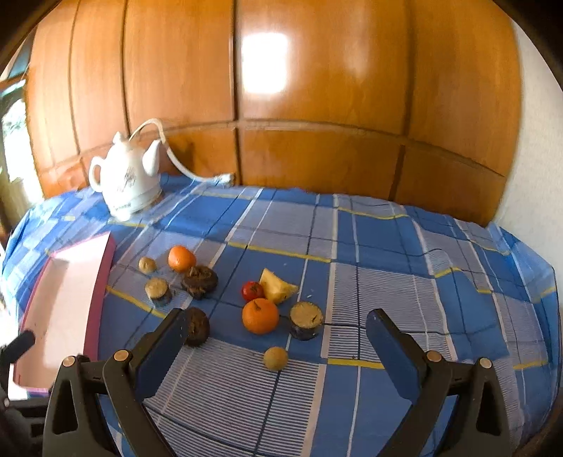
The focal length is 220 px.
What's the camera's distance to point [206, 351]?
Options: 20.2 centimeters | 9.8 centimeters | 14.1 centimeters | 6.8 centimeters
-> 20.2 centimeters
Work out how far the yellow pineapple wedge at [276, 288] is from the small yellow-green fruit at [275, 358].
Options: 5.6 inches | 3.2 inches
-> 3.2 inches
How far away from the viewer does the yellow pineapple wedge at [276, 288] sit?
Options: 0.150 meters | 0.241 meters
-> 0.241 meters
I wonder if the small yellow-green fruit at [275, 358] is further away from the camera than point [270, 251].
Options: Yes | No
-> No
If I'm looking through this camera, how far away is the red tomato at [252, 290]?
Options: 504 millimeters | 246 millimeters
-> 246 millimeters
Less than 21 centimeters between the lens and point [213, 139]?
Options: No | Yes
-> No
